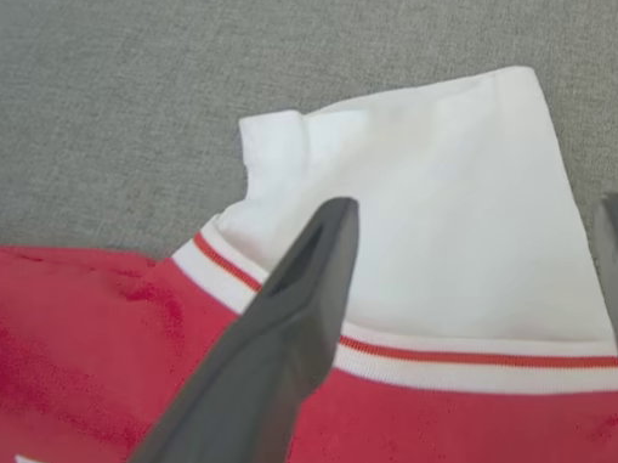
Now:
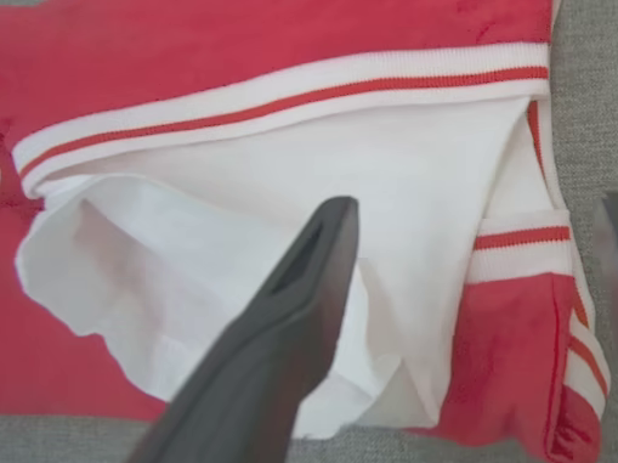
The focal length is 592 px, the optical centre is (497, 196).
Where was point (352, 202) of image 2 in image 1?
on the gripper
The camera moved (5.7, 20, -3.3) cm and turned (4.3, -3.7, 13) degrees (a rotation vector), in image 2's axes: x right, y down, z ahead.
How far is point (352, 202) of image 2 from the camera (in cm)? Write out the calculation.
In image 1: it moves with the camera, so can't triangulate
Depth by eye: about 10.7 cm
